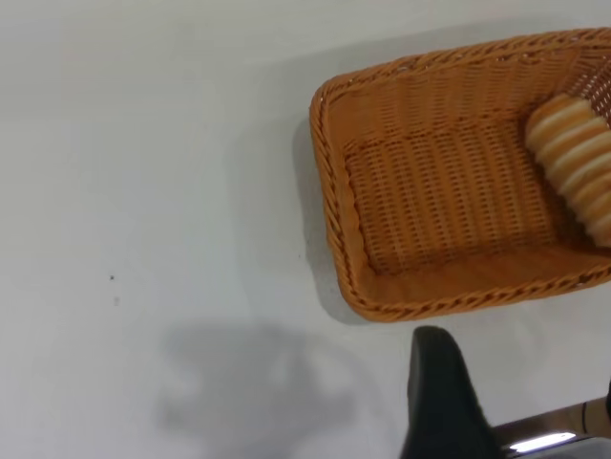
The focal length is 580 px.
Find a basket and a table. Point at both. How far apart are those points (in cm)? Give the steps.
Basket: at (449, 202), depth ≈ 53.6 cm
Table: at (144, 191), depth ≈ 53.2 cm
Gap in the image plane ≈ 27.7 cm
Depth gap = 53.6 - 53.2 = 0.4 cm
Total distance = sqrt(gap in the image plane^2 + depth gap^2) = sqrt(27.7^2 + 0.4^2) = 27.7 cm
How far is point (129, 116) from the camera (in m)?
0.541
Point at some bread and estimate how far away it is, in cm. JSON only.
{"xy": [576, 162], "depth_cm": 49.5}
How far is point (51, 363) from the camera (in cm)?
50.4
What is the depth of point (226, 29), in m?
0.561
